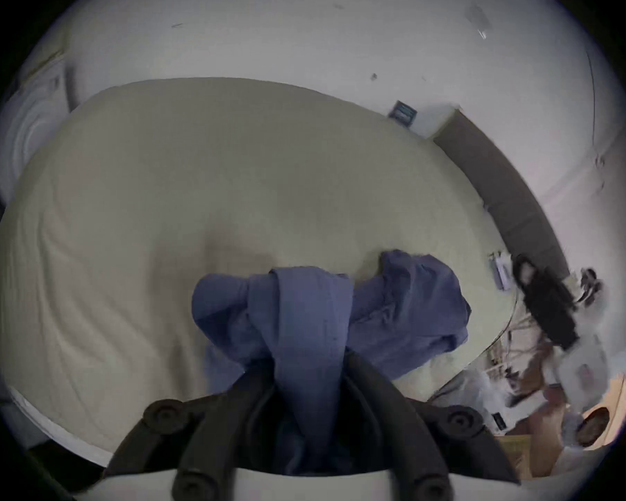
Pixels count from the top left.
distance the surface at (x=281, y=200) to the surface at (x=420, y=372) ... 36.1 cm.
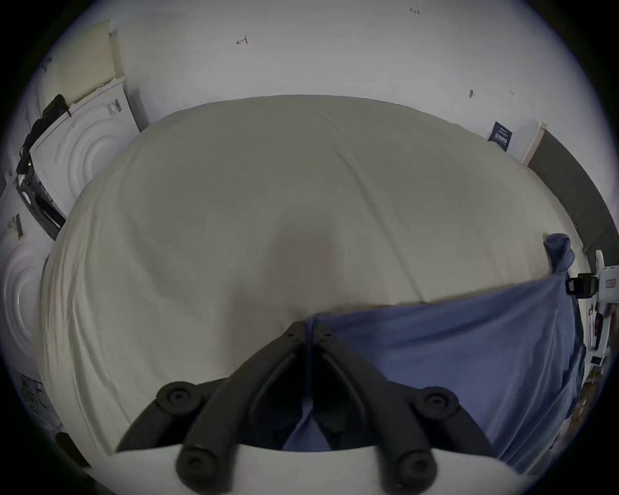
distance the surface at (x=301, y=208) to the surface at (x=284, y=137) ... 16.9 cm.
